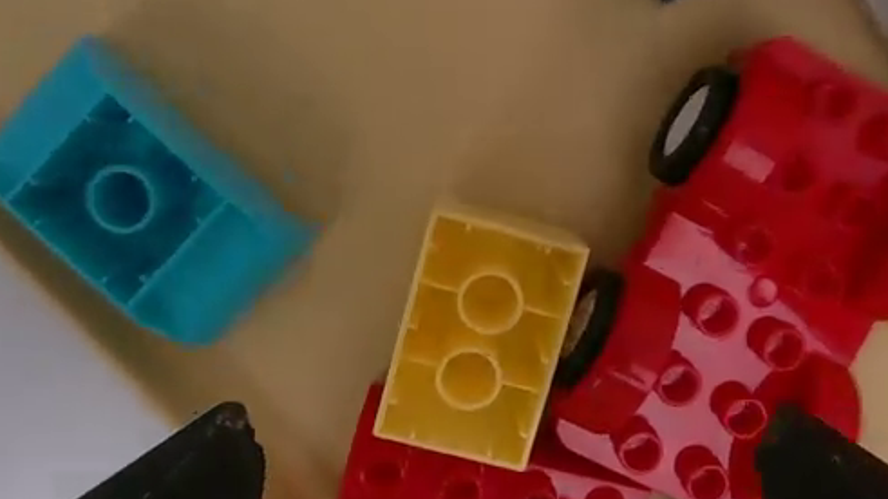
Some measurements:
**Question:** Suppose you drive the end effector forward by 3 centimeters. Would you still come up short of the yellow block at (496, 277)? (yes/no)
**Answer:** Yes.

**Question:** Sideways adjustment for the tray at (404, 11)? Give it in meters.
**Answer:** 0.022 meters left.

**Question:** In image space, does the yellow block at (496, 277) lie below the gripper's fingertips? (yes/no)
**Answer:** No.

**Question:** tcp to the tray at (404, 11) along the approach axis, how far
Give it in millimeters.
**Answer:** 89 millimeters.

